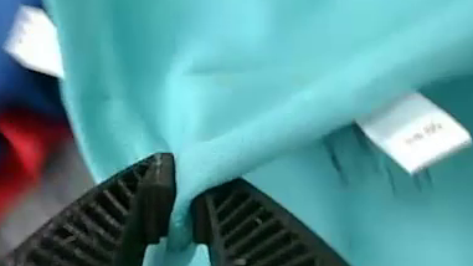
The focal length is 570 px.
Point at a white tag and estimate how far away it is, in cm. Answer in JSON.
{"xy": [31, 42], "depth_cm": 15.4}
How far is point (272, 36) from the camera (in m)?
0.167
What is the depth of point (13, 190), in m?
0.184
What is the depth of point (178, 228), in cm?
12.1
